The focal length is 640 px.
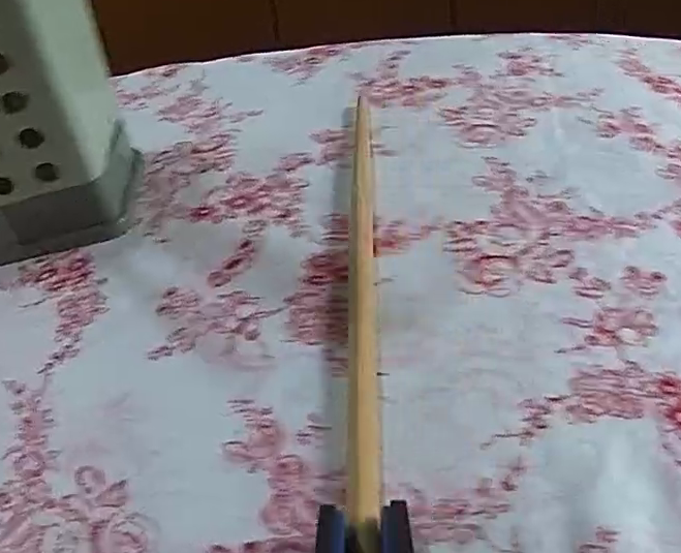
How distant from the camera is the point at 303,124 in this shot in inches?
9.93

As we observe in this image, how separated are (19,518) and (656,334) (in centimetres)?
17.2

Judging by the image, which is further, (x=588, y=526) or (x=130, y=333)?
(x=130, y=333)

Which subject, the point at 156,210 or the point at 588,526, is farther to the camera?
the point at 156,210

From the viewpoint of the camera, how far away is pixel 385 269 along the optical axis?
0.603 feet

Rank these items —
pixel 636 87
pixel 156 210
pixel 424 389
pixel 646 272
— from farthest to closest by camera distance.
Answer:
1. pixel 636 87
2. pixel 156 210
3. pixel 646 272
4. pixel 424 389

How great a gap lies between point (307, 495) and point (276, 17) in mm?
1284

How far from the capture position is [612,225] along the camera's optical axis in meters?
0.189

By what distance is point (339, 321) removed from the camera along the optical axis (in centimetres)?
17.0

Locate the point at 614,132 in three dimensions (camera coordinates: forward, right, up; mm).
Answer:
(231, 107, 60)

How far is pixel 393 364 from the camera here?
15.7 centimetres

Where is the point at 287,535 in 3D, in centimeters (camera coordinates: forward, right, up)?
(12.6, -1.1, -5.4)

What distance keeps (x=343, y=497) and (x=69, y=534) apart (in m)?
0.066

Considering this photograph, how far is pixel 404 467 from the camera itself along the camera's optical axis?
135mm

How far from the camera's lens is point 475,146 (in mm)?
229

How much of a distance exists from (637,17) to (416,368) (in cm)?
144.2

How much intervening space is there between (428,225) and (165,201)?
9.5cm

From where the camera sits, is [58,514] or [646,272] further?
[646,272]

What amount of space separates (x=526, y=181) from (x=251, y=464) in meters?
0.133

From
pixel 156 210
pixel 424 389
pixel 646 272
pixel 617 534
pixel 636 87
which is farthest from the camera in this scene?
pixel 636 87

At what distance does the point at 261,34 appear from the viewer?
1.287m

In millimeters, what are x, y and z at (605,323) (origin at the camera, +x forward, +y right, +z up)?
(160, 71, -11)

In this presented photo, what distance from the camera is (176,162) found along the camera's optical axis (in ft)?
0.795
